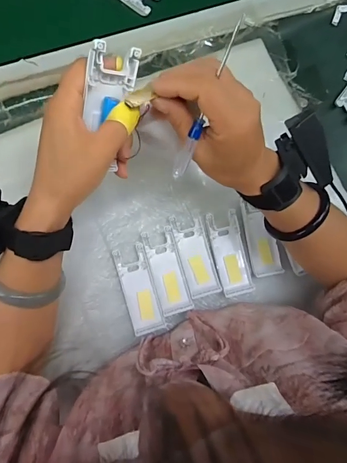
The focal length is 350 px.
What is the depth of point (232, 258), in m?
0.440
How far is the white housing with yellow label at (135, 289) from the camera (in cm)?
43.5
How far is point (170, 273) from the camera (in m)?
0.429
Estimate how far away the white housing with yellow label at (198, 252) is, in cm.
44.3
